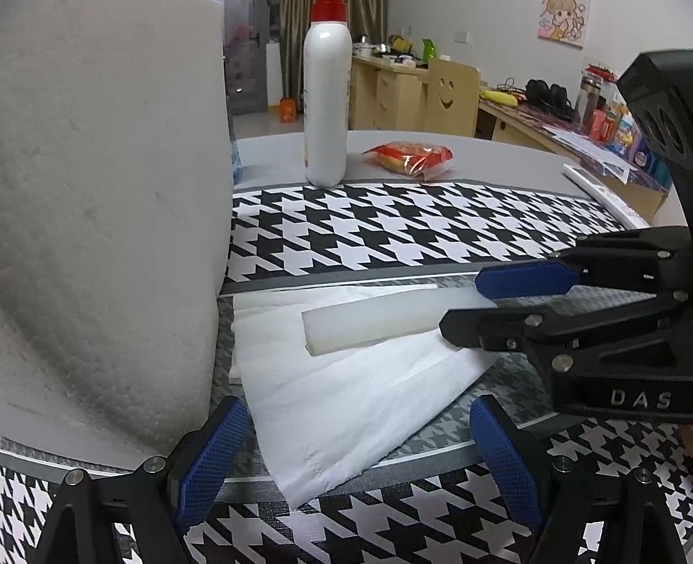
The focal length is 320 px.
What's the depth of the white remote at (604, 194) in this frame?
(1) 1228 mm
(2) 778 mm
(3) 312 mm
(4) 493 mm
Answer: 3
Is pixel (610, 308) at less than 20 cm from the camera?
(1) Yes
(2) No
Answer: 1
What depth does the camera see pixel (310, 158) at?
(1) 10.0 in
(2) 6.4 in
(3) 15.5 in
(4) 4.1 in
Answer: 1
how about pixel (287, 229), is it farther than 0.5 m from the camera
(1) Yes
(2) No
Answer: 2
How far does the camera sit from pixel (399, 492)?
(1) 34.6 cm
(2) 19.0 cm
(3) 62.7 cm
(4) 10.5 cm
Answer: 4
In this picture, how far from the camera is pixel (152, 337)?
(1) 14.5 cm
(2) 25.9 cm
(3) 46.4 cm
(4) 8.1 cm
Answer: 4
